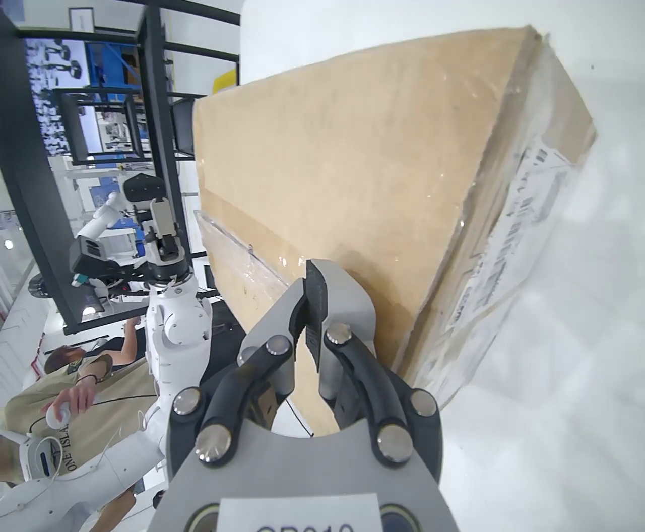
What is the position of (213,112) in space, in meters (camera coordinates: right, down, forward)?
(-0.098, -0.144, 0.230)

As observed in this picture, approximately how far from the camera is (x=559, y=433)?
0.185 meters

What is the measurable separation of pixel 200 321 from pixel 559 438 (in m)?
0.481

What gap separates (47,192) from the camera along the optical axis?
56.9 cm

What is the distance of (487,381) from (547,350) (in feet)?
0.225

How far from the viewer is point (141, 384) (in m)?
0.700

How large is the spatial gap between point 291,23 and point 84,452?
104.3 cm

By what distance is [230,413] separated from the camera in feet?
0.198

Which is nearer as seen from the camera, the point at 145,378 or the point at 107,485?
the point at 107,485

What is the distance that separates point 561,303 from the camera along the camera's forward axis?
0.172 m

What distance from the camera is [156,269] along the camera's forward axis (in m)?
0.360

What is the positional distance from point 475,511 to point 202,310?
0.476 m

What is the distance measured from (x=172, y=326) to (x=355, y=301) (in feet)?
1.320

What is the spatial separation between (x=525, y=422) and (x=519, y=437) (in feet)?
0.066

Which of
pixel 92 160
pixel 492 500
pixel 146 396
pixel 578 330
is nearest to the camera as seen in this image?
pixel 578 330

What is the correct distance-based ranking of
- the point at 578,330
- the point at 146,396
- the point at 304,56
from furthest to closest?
the point at 146,396 → the point at 304,56 → the point at 578,330

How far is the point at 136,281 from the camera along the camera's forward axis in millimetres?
380

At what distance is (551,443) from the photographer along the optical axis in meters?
0.191

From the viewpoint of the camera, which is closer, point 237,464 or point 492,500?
point 237,464

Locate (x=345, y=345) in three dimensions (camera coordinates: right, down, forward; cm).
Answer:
(1.0, 2.8, 7.9)

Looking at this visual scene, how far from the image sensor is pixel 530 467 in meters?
0.208

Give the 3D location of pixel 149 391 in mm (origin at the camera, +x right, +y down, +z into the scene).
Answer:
(-478, 377, 688)
